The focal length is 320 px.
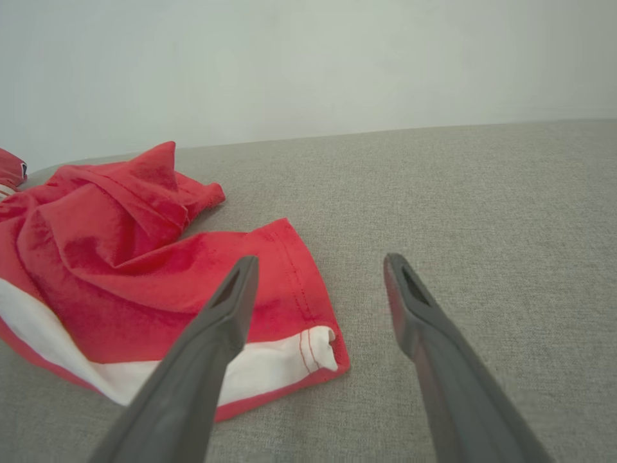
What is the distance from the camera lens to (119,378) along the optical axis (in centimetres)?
16.4

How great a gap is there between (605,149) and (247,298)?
0.380 m

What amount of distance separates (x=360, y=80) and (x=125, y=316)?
0.528 metres

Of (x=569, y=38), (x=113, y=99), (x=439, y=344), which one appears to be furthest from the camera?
(x=113, y=99)

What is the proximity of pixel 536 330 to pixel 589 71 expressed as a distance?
54.8cm

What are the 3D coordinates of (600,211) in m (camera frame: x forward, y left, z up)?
(0.212, -0.216, 0.016)

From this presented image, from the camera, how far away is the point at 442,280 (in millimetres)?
191

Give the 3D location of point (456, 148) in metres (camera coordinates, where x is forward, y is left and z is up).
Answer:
(0.335, -0.161, 0.090)

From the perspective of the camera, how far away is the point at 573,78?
480mm

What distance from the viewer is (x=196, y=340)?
0.075 m

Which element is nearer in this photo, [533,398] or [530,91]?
[533,398]

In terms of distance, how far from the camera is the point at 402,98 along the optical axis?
56.1 cm

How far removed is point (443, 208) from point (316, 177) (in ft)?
0.434

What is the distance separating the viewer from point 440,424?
0.061 m

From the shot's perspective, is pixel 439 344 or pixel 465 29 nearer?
pixel 439 344

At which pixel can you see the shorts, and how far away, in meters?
(114,270), 0.195 meters

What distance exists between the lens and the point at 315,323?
171 millimetres

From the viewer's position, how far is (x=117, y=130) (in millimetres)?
735
